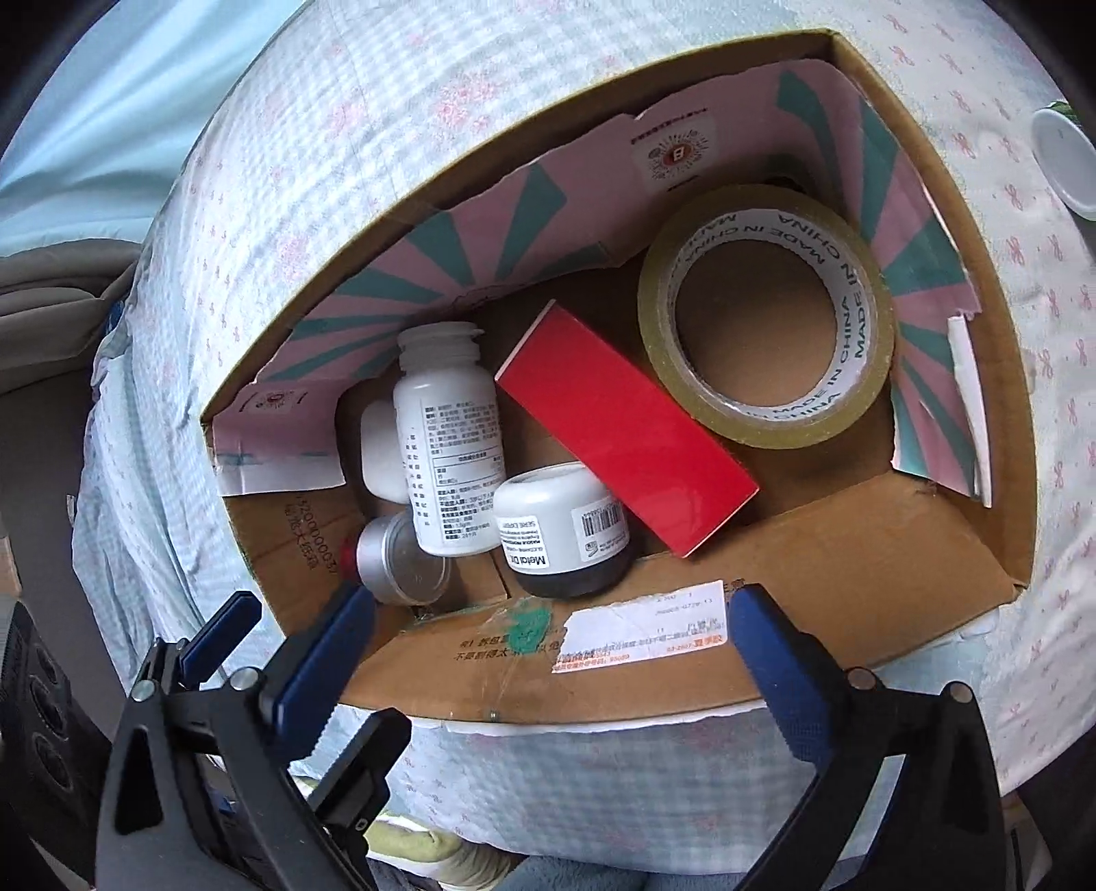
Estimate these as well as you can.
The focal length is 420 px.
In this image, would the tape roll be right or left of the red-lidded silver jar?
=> right
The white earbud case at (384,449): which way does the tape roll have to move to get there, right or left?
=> left
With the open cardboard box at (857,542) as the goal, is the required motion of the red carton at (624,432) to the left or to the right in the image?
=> right
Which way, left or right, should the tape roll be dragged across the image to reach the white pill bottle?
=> left
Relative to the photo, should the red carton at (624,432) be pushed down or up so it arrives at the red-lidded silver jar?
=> down
